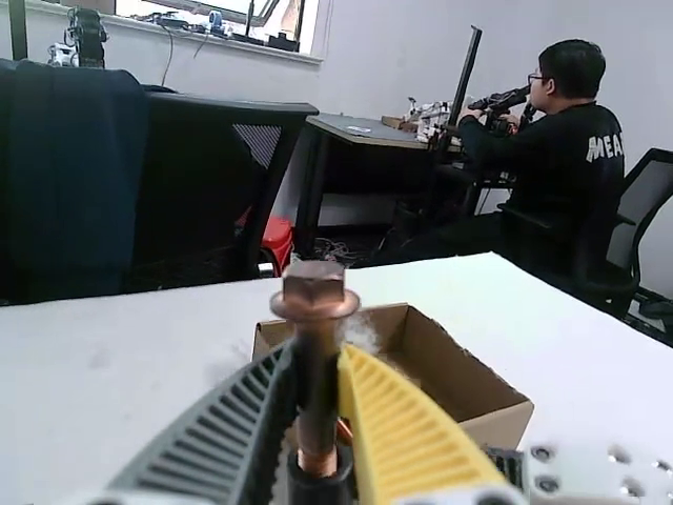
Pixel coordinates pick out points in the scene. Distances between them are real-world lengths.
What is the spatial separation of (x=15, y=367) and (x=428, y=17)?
2.49 meters

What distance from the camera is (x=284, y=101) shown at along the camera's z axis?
7.106 feet

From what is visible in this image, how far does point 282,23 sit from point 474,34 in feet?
2.81

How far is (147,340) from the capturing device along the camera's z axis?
378 millimetres

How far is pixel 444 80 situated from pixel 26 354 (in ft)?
8.41

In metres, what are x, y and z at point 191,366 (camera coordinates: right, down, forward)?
(-0.110, 0.085, 0.359)

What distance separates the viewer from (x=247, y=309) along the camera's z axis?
44.2 cm

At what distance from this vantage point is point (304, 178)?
89.62 inches

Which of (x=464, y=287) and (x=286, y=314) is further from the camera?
(x=464, y=287)

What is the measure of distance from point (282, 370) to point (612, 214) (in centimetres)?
161.6

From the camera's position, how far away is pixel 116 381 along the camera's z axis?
333 millimetres

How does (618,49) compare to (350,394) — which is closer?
(350,394)

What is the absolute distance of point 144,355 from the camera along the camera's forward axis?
36.2 cm

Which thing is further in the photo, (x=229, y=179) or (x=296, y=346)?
(x=229, y=179)

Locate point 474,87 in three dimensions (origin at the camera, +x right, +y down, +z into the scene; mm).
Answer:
(765, -930, 2665)

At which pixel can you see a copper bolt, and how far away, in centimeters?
(313, 316), 10.9 centimeters

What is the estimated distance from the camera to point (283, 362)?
110mm

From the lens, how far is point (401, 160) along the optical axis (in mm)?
2408
